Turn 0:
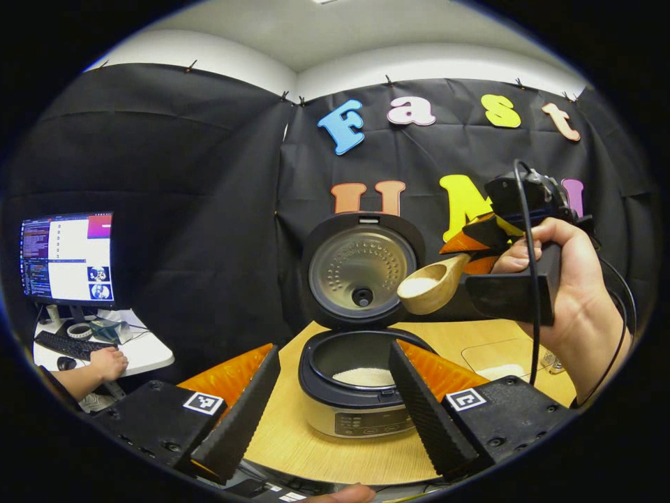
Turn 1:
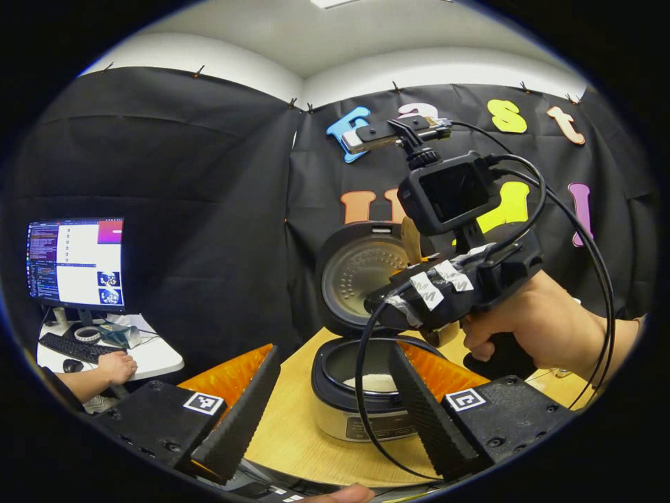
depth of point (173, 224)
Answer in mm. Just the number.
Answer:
655
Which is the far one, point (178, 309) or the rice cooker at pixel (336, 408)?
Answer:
point (178, 309)
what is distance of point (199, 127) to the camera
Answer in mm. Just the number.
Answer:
639
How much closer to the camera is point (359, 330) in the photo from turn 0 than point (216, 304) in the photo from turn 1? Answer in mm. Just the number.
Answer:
402
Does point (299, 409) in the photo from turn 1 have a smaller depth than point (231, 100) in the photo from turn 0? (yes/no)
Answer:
yes
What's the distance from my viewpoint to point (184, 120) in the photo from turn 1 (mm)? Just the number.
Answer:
572
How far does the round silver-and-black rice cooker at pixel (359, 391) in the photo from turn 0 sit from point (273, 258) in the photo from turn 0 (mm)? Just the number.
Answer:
862
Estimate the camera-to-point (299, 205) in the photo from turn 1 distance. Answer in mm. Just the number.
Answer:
1001
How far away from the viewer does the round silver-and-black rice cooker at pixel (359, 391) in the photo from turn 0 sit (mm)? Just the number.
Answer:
210
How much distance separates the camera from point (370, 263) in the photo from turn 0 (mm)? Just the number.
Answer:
376
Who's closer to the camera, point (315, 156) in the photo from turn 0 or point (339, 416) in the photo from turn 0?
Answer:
point (339, 416) in the photo from turn 0
